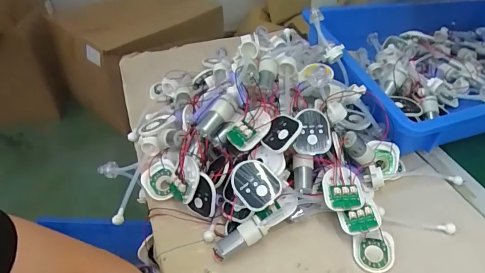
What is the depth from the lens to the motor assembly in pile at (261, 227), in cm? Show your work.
Edges: (216, 257), (297, 196)
Physical size parallel to the image plane ≈ 12.2 cm
Apparent size = √((297 - 216)² + (257 - 196)²) = 101 px
Focal length ≈ 350 px
Depth = focal length · physical size / apparent size = 350 · 12.2 / 101 = 42.3 cm
